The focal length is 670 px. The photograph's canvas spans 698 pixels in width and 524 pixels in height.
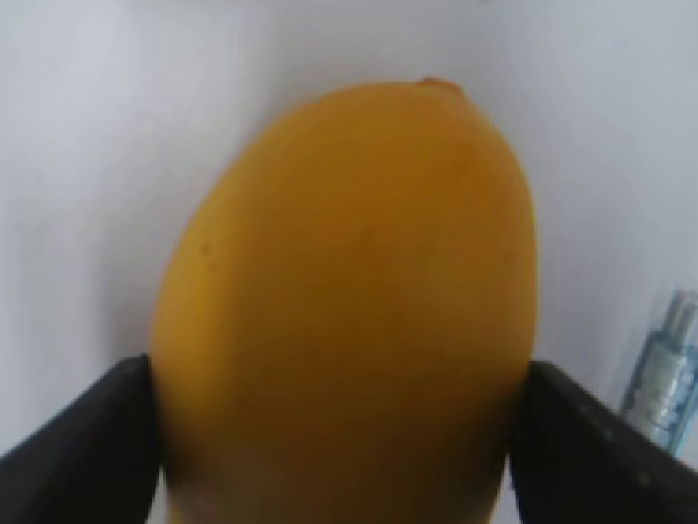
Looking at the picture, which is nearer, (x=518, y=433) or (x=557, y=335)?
(x=518, y=433)

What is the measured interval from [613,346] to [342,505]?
0.263 ft

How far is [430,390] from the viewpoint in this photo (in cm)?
10.4

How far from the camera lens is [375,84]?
0.12m

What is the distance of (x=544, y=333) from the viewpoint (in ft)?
0.50

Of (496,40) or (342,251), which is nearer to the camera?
(342,251)

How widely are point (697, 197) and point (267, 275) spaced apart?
0.10 meters

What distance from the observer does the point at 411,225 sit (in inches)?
4.06

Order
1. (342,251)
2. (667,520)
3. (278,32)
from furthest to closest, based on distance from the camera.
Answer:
(278,32) > (342,251) > (667,520)

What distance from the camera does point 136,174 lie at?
0.13m

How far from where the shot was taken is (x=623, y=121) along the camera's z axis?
0.14m

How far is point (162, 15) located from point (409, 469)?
0.291 feet

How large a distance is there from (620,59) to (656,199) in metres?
0.03

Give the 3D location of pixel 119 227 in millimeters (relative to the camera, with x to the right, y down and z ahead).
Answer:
(-46, -7, 132)

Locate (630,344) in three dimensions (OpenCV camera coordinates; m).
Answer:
(0.063, 0.018, 0.156)

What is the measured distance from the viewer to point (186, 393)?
4.17 inches

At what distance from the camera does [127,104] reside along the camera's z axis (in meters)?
0.12

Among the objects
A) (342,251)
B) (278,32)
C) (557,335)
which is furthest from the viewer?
(557,335)

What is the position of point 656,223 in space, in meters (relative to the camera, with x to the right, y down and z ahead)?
(0.065, -0.008, 0.146)

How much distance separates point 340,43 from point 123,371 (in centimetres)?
7.0

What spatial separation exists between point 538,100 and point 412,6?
0.03m

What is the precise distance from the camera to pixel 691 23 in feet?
0.43

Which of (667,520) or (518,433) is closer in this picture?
(667,520)
